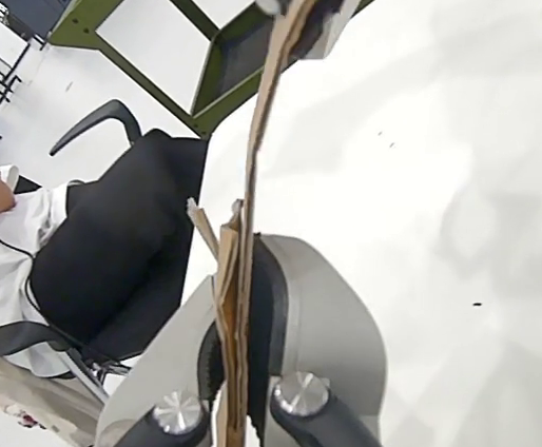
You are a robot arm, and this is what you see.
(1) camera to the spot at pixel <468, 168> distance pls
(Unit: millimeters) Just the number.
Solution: 331
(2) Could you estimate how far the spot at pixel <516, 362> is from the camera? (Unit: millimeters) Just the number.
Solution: 250
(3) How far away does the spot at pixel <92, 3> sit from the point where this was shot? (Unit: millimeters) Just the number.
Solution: 859
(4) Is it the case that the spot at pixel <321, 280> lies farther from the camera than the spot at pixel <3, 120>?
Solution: no
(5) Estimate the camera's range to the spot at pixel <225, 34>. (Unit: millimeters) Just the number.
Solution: 1116
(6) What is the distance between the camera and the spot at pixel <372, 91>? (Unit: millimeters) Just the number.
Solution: 441
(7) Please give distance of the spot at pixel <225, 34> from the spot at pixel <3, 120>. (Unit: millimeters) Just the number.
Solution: 4056
